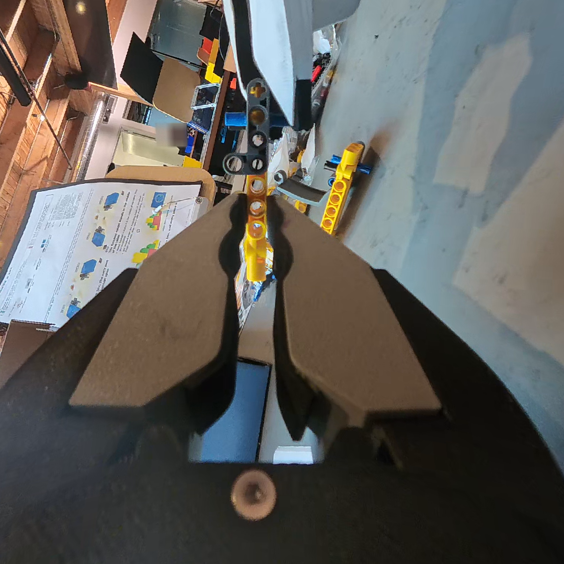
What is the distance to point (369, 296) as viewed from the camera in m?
0.089

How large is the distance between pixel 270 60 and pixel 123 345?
93 millimetres

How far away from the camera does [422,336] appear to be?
81 millimetres

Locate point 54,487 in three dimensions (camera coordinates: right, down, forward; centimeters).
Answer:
(-3.3, 2.9, 5.6)

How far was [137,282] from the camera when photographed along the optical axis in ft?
0.293

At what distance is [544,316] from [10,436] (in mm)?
127

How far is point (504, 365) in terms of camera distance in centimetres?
12.0

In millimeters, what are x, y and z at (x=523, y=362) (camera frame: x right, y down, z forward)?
(67, 21, 115)

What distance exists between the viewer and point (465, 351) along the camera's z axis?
0.259 ft

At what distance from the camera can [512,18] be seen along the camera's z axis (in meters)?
0.135

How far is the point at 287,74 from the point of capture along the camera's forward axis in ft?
0.357

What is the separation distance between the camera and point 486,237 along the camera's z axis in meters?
0.133

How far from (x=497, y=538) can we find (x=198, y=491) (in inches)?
1.48

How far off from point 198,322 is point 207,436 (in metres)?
0.241

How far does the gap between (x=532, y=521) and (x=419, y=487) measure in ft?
0.053

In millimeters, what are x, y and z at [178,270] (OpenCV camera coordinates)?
(-26, -3, 93)

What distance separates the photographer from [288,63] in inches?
4.20
